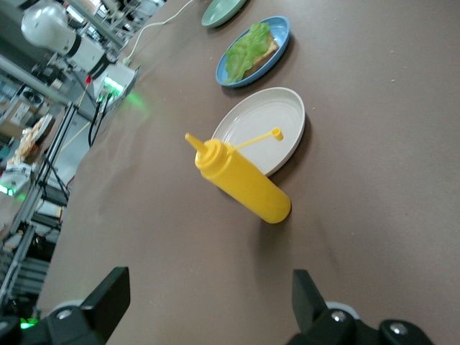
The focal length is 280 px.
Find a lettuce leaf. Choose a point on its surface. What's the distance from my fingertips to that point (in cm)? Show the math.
Where the fingertips would meet: at (213, 275), depth ~ 16.4 cm
Lettuce leaf: at (253, 44), depth ~ 59.8 cm
Ahead = object depth - fingertip depth = 59.8 - 16.4 = 43.4 cm
Right of the fingertips ~ 5.7 cm
Down from the fingertips ~ -33.8 cm
Distance = sqrt(ahead**2 + right**2 + down**2) = sqrt(43.4**2 + 5.7**2 + (-33.8)**2) = 55.3 cm
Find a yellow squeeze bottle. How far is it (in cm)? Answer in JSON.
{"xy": [223, 165], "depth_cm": 29.0}
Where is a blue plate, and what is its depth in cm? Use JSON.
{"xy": [280, 26], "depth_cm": 61.5}
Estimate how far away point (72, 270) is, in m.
0.688
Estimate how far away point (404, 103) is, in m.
0.351
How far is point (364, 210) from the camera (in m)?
0.317
